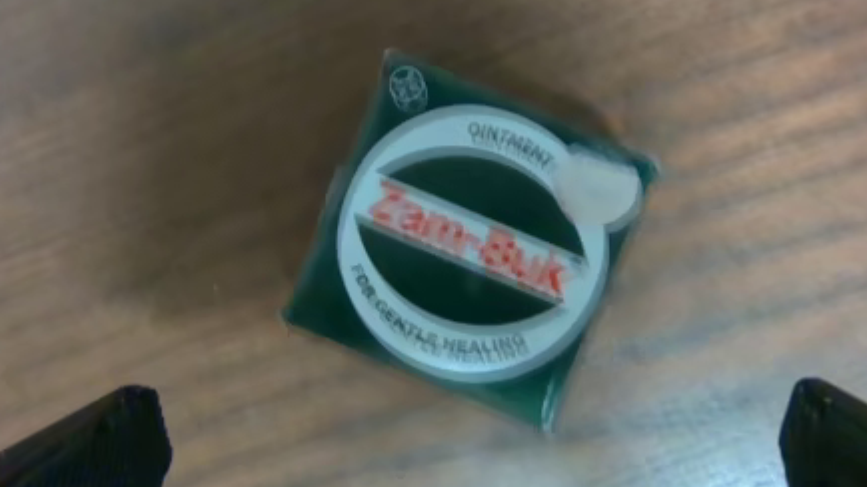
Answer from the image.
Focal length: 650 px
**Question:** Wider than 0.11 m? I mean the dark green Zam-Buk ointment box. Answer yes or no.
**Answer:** no

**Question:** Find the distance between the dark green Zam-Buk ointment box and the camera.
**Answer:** 0.137 m

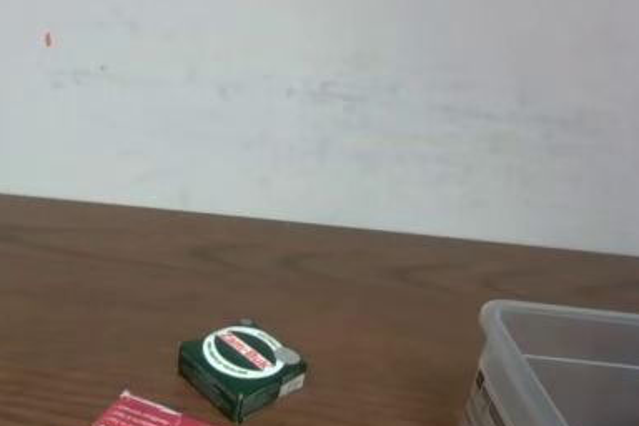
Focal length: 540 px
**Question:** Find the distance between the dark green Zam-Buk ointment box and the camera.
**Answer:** 0.347 m

